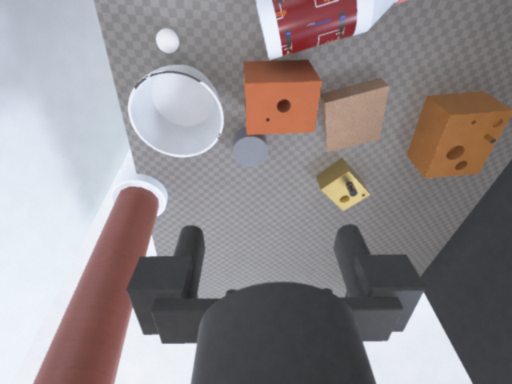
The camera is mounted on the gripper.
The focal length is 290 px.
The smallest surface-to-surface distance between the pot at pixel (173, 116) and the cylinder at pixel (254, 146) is 0.038 metres.
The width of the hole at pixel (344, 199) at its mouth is 0.017 metres.
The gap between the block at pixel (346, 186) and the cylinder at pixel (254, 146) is 0.109 metres.
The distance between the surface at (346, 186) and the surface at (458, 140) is 0.162 metres.
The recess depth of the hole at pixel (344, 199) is 0.009 metres.
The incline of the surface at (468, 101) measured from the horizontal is 90°.
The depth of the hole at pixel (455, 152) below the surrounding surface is 0.018 metres.
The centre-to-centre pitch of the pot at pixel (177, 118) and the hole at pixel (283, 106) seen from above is 0.129 metres.
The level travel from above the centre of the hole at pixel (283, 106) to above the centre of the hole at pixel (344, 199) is 0.223 metres.
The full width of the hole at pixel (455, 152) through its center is 0.024 metres.
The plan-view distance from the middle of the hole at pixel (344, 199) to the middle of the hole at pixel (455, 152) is 0.168 metres.
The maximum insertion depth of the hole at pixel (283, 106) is 0.031 metres.
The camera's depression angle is 49°.
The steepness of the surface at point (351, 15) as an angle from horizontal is 10°.
